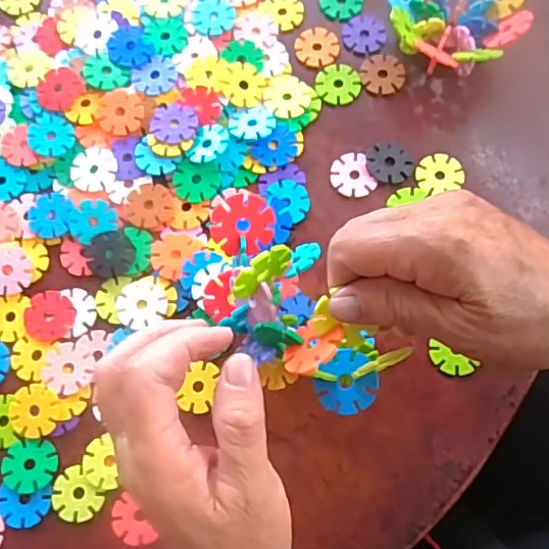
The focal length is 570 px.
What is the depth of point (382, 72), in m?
0.402
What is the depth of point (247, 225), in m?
0.278
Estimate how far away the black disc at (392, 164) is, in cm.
38.1
